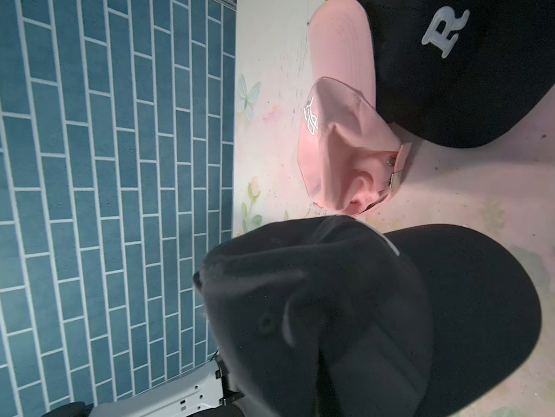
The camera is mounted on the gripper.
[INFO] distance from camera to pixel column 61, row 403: 0.630 m.
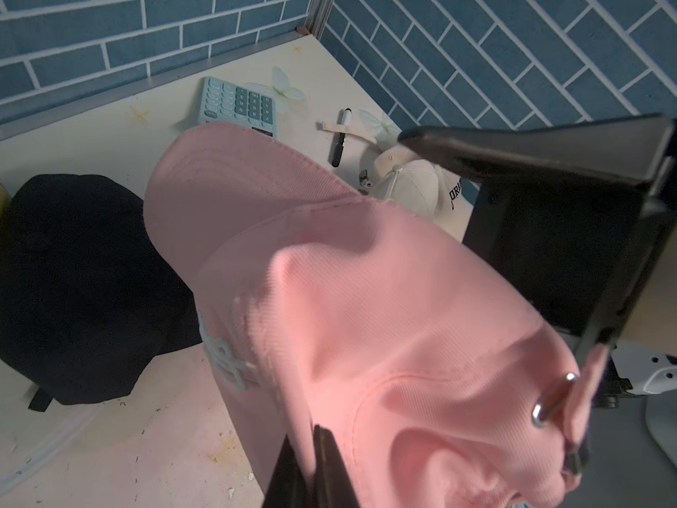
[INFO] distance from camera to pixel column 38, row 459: 0.215 m.
